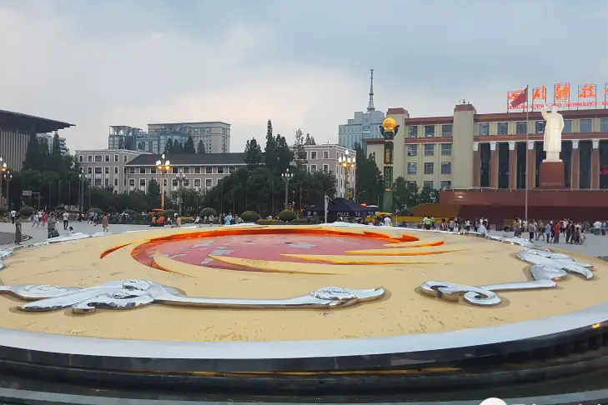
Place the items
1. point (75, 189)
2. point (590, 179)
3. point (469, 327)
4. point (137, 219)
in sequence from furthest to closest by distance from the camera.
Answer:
1. point (75, 189)
2. point (590, 179)
3. point (137, 219)
4. point (469, 327)

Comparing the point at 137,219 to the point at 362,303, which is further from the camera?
the point at 137,219

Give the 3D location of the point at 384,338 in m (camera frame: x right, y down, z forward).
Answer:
(0.64, 1.08, 4.41)

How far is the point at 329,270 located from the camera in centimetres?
625

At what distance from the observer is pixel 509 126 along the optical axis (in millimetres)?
64931

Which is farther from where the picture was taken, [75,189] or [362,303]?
[75,189]

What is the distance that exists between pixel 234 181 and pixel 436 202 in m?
24.2

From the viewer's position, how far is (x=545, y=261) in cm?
718

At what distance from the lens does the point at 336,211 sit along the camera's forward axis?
124ft

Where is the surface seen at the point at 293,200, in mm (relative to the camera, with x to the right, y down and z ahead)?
(-1167, -217, 59053)

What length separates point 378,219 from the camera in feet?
118

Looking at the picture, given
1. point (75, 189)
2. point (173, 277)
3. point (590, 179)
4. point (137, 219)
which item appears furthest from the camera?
point (75, 189)

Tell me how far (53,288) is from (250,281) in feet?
6.39

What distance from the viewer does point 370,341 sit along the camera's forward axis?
4.36 metres

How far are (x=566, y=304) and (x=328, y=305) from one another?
2401 millimetres

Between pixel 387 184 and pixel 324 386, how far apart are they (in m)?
36.8

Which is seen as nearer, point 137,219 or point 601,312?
point 601,312

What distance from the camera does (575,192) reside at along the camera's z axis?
151ft

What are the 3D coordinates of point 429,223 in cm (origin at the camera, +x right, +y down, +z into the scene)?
(703, 120, 3134)

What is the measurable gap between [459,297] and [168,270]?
3.24m

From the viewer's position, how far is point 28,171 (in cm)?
7355

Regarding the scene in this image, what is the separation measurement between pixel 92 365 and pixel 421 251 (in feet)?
15.7

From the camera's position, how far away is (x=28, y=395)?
3940mm
